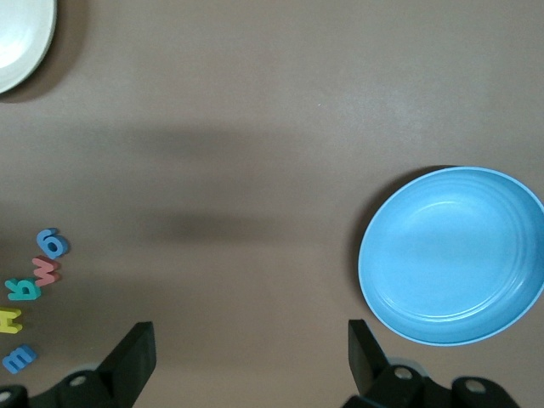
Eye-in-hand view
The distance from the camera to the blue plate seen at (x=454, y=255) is 0.358m.
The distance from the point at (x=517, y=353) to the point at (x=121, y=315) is 0.471m.
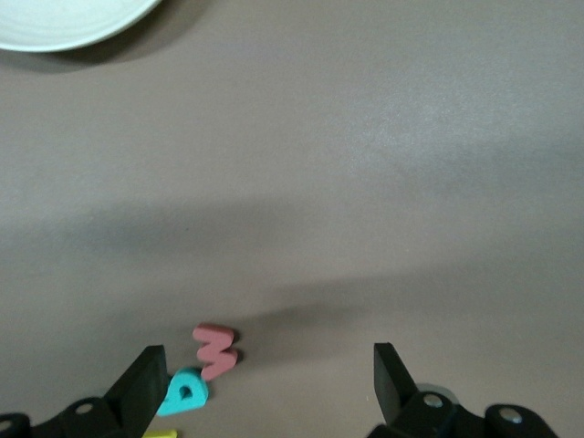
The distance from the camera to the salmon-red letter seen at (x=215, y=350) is 0.224m.
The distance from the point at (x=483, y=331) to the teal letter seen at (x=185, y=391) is 0.199m.
